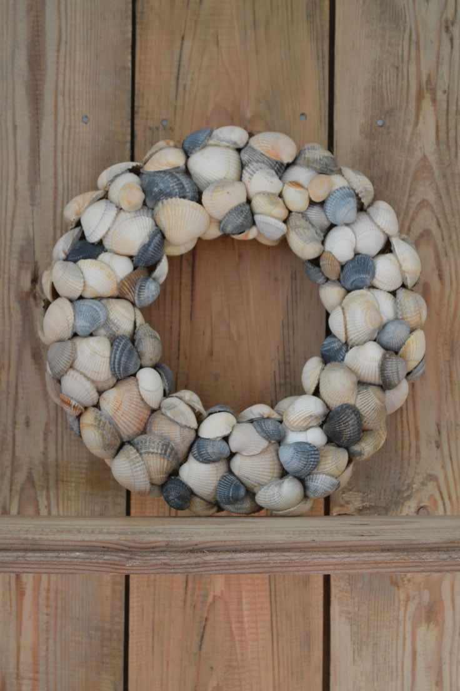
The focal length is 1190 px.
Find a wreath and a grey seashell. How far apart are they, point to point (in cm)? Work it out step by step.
Wreath: at (131, 347), depth ≈ 77.3 cm
Grey seashell: at (167, 186), depth ≈ 79.0 cm
Difference in the image plane ≈ 10.9 cm
Depth difference = 79.0 - 77.3 = 1.7 cm
Straight-line distance = √(difference in the image plane² + depth difference²) = √(10.9² + 1.7²) = 11.0 cm
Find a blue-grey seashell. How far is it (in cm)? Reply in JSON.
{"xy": [124, 358], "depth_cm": 76.7}
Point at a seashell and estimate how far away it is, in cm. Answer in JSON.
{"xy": [125, 407], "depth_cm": 76.6}
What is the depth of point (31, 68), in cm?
86.2
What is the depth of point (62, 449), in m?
0.84
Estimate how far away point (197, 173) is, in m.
0.80
